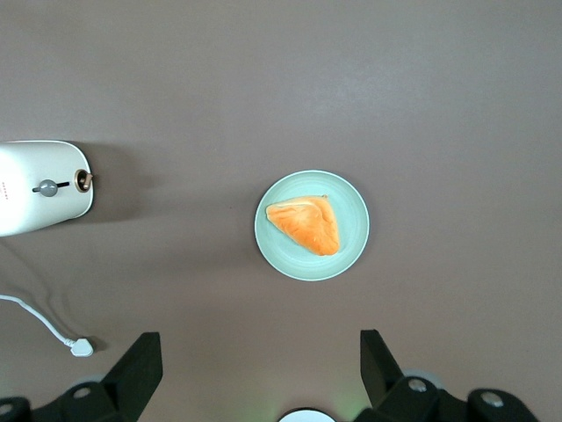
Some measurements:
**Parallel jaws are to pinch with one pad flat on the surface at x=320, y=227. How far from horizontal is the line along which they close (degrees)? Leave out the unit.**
64

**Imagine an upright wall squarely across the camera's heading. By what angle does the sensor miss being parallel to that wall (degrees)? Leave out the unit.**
78

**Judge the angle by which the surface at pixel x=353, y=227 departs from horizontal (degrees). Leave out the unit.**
11

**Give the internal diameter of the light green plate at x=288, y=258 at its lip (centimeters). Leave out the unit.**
18.1

